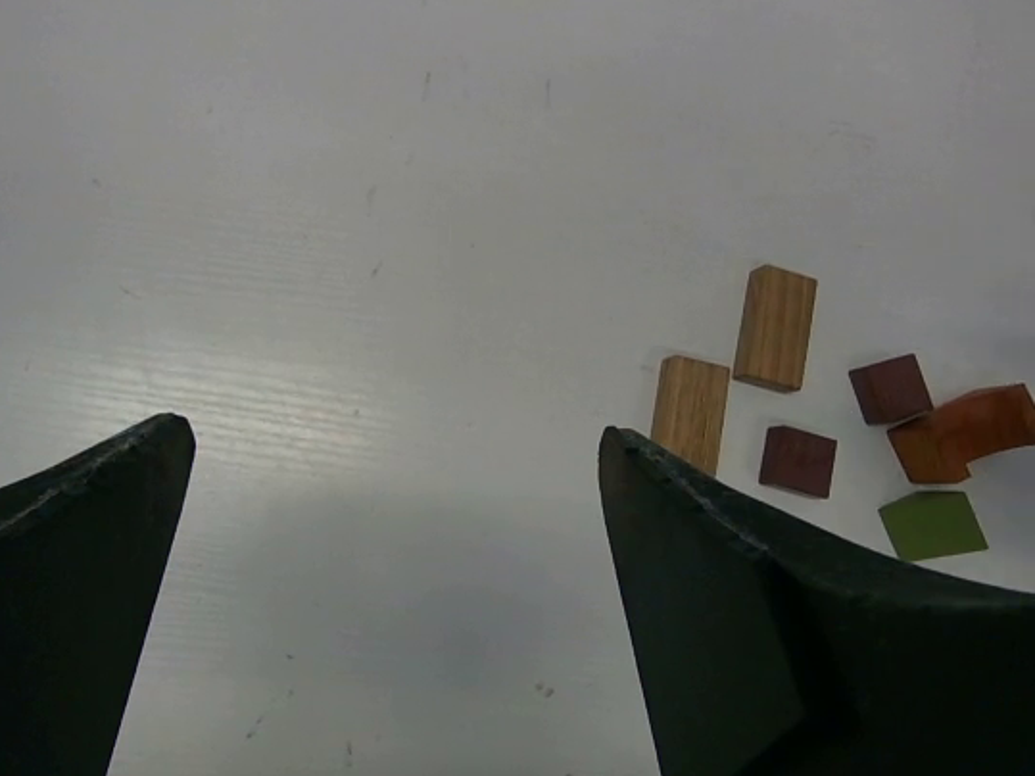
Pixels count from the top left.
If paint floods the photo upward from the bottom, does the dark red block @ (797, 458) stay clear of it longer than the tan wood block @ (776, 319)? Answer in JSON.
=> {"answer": "no"}
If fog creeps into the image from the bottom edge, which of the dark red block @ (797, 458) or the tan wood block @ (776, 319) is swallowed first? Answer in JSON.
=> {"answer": "the dark red block"}
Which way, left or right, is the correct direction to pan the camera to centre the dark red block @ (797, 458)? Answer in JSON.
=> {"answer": "right"}
